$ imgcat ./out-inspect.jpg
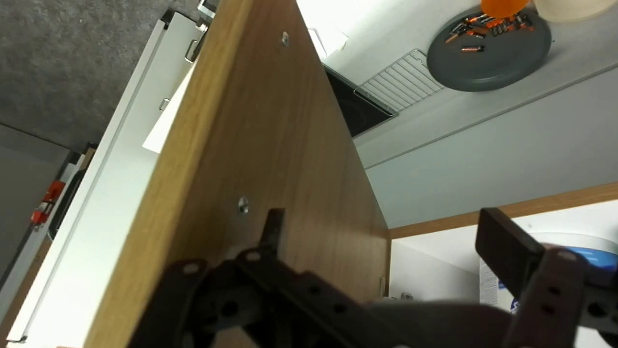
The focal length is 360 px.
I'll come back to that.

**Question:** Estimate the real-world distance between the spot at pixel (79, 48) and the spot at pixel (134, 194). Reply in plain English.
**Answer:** 5.8 ft or so.

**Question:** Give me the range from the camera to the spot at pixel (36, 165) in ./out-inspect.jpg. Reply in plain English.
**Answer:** I'd estimate 15.1 ft.

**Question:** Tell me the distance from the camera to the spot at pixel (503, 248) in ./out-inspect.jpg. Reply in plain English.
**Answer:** Around 0.4 ft.

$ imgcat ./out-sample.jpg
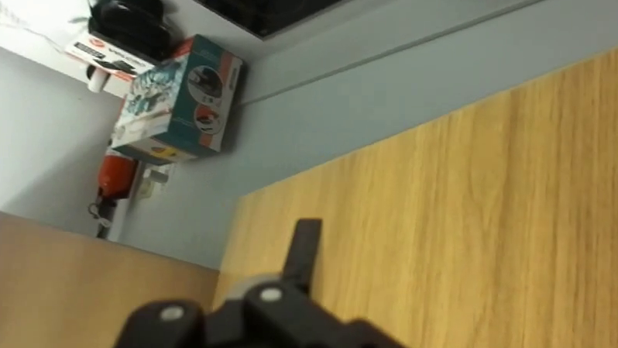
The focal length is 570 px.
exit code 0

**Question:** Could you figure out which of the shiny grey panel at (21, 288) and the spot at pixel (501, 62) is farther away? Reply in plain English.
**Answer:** The farther one is the spot at pixel (501, 62).

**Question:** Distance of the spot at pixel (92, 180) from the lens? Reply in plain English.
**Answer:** Roughly 5.9 ft.

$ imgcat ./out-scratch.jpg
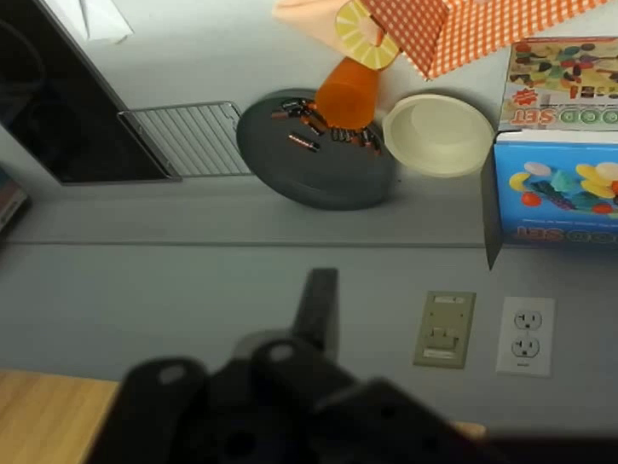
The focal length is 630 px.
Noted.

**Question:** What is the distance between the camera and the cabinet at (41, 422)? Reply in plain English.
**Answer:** It's about 1.7 ft away.

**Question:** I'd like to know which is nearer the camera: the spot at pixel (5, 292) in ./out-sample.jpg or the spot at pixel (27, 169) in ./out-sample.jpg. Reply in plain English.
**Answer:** Should be the spot at pixel (5, 292) in ./out-sample.jpg.

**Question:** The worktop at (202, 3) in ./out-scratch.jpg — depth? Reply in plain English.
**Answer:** The worktop at (202, 3) in ./out-scratch.jpg sits about 2.8 ft away.

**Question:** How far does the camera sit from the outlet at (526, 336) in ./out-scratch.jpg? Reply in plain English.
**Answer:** Its depth is about 2.6 ft.

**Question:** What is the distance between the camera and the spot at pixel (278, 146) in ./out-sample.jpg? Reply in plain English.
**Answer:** Approximately 4.0 ft.

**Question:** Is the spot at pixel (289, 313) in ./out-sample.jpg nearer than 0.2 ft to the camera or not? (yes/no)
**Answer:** no

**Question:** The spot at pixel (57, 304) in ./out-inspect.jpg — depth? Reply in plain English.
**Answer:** I'd say 4.7 ft.

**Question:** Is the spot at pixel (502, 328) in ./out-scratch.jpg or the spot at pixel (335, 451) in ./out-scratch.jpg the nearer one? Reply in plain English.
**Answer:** Going with the spot at pixel (335, 451) in ./out-scratch.jpg.

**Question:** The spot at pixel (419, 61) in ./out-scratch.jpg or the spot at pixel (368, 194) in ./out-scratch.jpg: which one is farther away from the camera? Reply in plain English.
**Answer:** The farther one is the spot at pixel (368, 194) in ./out-scratch.jpg.

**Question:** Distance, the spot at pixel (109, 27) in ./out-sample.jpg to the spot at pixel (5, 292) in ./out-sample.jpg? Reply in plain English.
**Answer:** Somewhere around 3.5 ft.

